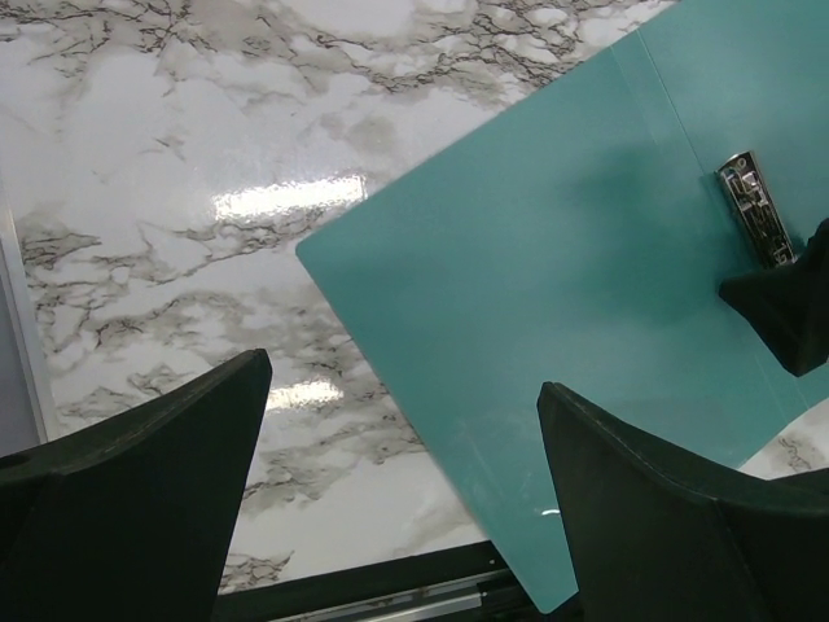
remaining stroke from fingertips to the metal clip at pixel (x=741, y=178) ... 8.2 inches.
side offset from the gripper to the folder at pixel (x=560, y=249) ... Right: 3.9 inches.
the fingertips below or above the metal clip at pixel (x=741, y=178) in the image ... Below.
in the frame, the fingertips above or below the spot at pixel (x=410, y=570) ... Above.
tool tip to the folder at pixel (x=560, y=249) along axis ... 6.4 inches.
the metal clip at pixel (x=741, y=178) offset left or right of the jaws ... Right: 8.9 inches.
